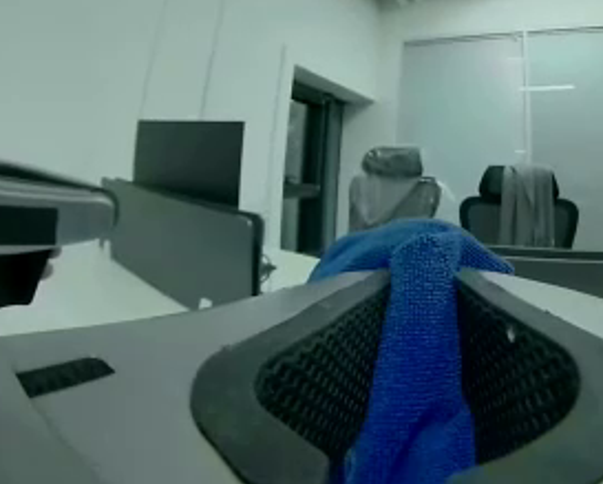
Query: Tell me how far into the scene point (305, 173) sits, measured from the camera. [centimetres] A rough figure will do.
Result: 297cm.
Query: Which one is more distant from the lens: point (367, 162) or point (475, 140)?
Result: Point (475, 140).
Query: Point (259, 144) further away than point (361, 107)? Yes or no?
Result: No.
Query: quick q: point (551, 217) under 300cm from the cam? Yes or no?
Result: Yes.
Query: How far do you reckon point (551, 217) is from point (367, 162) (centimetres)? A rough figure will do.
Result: 92cm.
